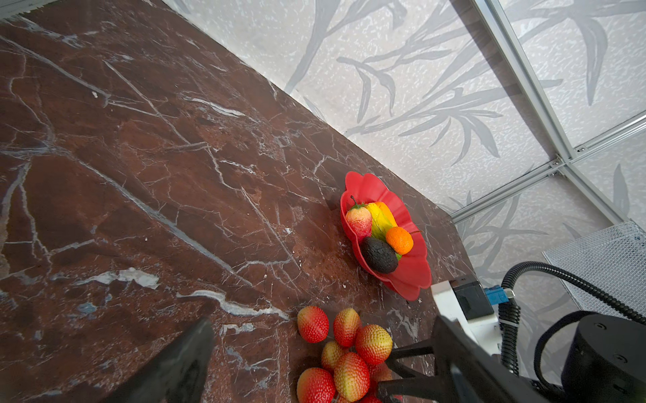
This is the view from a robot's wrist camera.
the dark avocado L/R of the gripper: right
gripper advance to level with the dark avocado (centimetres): 25.2
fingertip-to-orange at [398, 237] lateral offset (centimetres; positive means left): -15.5
